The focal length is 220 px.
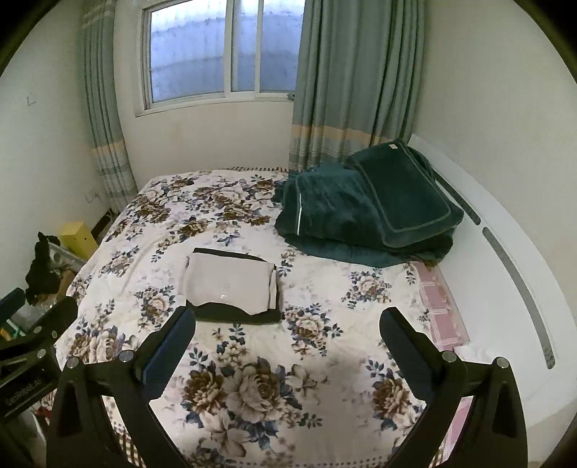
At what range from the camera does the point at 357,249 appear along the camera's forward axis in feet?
2.742

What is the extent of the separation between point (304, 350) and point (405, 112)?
4.826 ft

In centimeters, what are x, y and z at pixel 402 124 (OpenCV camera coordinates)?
(77.5, -79.9, 117.9)

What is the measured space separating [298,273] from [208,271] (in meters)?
0.331

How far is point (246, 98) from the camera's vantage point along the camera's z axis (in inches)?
49.23

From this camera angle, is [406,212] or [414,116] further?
[414,116]

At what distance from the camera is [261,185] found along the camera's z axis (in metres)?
1.212

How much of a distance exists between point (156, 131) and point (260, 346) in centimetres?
168.3

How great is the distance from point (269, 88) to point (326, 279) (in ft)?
4.372

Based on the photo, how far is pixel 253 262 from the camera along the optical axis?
0.671 m

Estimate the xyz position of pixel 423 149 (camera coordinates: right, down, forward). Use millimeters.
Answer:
(809, -560, 1035)

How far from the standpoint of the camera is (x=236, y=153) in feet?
4.851

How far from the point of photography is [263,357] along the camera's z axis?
1.912 feet

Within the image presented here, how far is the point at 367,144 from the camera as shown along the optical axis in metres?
1.307

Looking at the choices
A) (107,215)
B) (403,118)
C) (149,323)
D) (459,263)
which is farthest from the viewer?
(107,215)

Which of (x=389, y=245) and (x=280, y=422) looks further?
(x=389, y=245)

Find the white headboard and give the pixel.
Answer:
(505, 274)

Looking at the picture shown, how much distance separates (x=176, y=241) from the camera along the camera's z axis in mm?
890
